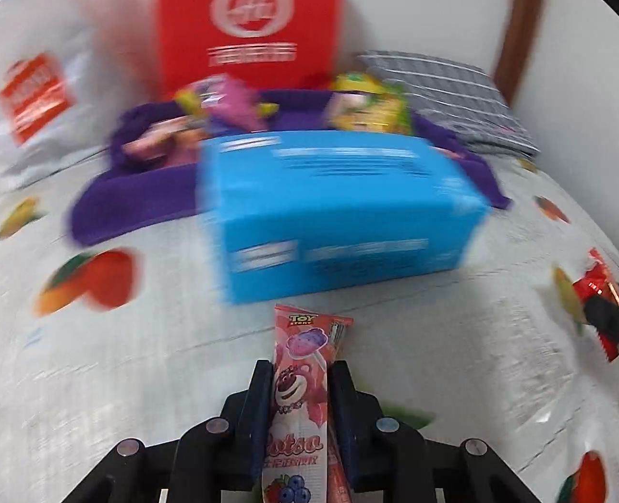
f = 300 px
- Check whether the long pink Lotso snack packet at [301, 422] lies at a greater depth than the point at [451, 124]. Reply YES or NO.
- NO
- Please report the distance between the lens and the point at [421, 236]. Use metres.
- 0.153 metres or so.
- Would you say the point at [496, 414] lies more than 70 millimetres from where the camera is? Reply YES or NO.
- YES
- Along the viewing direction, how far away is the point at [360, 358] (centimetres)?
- 13.6 centimetres.
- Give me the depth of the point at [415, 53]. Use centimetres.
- 43.3 centimetres, roughly.
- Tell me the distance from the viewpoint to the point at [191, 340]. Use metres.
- Close to 0.133 metres.
